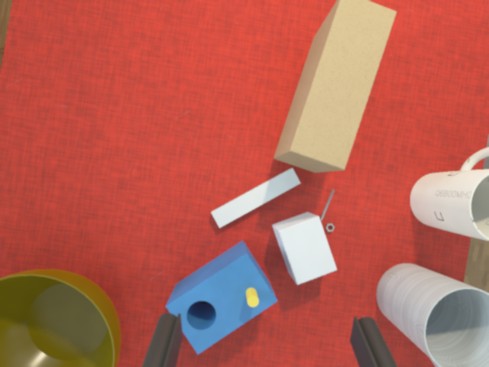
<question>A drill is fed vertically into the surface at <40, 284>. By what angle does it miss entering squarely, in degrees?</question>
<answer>Around 50 degrees.</answer>
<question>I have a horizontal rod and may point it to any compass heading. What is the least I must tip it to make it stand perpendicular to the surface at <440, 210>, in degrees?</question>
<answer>Around 1 degree.</answer>
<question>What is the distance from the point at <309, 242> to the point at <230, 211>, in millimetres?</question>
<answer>Around 99 mm.</answer>
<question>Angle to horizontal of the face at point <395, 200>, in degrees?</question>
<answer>Around 0 degrees.</answer>
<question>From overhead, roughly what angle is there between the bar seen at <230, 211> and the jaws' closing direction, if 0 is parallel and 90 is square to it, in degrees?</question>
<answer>Around 29 degrees.</answer>
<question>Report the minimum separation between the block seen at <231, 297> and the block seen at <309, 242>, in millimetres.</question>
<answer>Around 27 mm.</answer>
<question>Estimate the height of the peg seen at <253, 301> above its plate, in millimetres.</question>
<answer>Around 21 mm.</answer>
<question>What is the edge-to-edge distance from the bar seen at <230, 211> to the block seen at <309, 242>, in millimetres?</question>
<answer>Around 30 mm.</answer>
